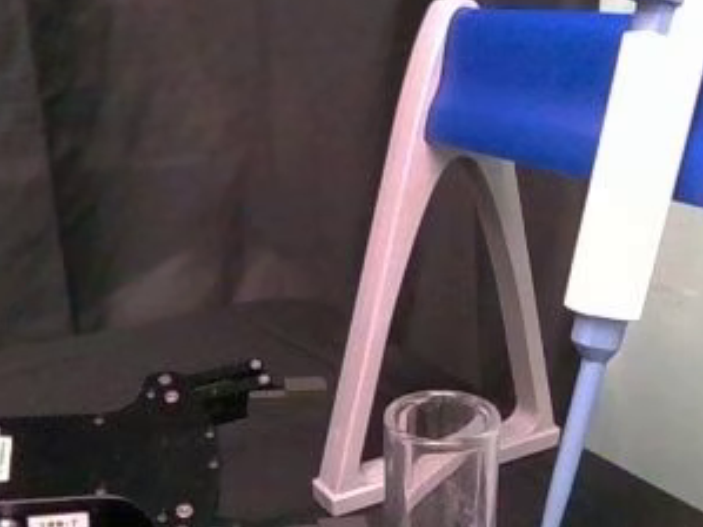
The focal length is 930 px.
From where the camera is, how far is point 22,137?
70.4 centimetres

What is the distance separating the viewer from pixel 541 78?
41.2cm

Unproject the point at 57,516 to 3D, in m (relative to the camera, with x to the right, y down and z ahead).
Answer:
(-0.105, 0.090, 0.328)

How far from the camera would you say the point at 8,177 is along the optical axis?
70.7 centimetres

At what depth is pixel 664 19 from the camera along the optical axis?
1.047ft

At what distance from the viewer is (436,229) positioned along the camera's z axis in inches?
35.32

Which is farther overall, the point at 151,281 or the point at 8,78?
the point at 151,281

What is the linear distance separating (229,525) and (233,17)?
0.533 meters

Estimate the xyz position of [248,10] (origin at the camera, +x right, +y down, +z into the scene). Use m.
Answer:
(-0.086, -0.210, 0.776)

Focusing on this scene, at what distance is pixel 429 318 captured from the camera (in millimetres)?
936

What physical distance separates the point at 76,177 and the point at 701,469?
2.128 ft

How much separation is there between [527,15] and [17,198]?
45.2 cm

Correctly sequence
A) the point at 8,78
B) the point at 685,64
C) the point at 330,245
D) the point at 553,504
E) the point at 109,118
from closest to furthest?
1. the point at 685,64
2. the point at 553,504
3. the point at 8,78
4. the point at 109,118
5. the point at 330,245

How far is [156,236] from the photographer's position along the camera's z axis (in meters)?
0.802

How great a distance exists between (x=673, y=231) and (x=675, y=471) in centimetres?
25.1

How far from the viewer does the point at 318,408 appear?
0.646m

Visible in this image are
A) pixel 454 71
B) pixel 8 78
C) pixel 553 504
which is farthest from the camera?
pixel 8 78

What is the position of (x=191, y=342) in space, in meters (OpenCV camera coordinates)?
(-0.132, 0.065, 0.767)

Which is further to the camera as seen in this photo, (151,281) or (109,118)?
(151,281)

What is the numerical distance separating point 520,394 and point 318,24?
382 mm

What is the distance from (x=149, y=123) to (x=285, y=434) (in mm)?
302

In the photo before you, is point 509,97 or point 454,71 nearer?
point 509,97

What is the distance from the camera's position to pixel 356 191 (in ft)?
2.830
